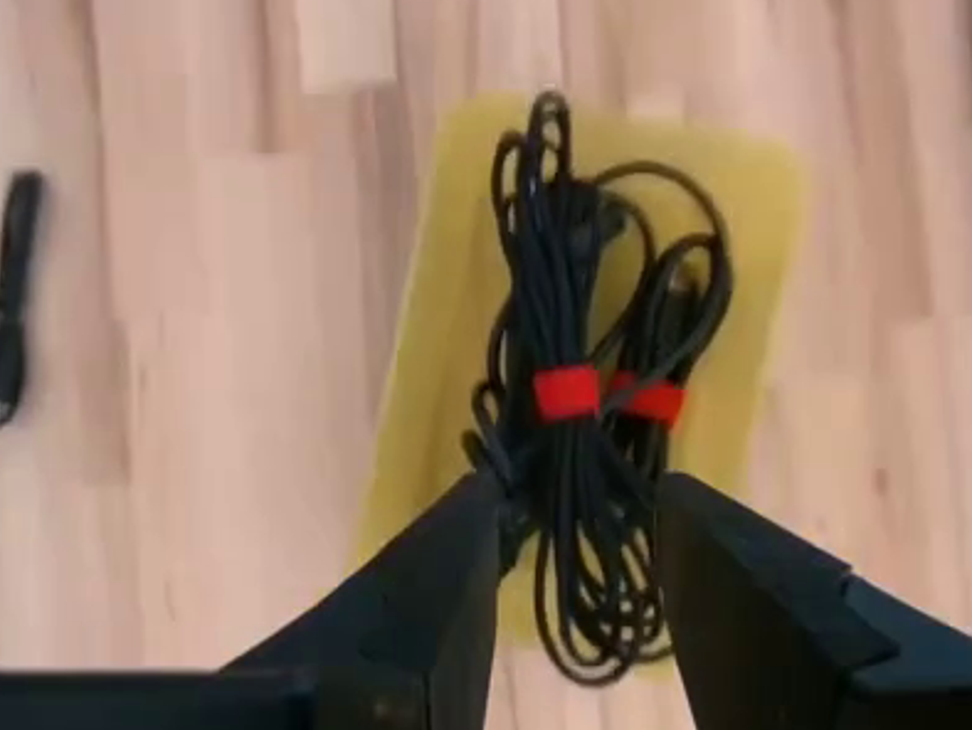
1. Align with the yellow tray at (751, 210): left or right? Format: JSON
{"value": "right"}
